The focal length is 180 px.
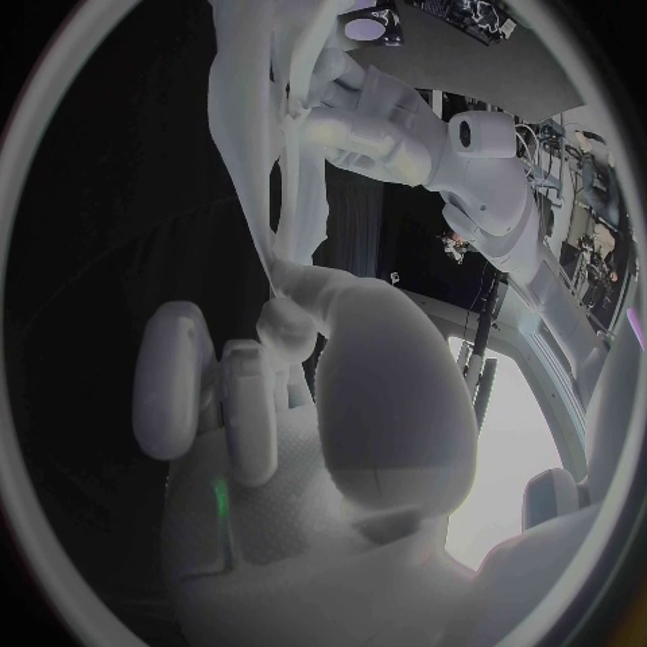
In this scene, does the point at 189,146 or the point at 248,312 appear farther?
the point at 248,312

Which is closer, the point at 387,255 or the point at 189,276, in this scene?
the point at 189,276

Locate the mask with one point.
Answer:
(289, 142)

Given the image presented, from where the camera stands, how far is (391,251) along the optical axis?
2700mm

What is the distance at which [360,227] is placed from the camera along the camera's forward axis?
66.69 inches

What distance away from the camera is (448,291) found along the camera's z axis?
8.057 feet

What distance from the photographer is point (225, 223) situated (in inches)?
19.39

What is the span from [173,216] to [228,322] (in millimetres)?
325

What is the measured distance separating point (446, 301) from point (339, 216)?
7.824ft

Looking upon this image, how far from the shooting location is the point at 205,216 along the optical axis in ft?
1.40

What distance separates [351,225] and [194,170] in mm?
1319

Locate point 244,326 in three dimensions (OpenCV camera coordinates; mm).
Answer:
(-279, 12, 655)

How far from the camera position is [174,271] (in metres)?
0.38

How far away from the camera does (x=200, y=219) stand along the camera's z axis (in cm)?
41.6

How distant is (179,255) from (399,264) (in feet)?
9.73

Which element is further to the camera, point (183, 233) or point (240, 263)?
point (240, 263)

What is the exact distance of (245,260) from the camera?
0.60 metres

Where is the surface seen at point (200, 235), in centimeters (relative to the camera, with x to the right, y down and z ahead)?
(-33.5, -20.0, 42.8)
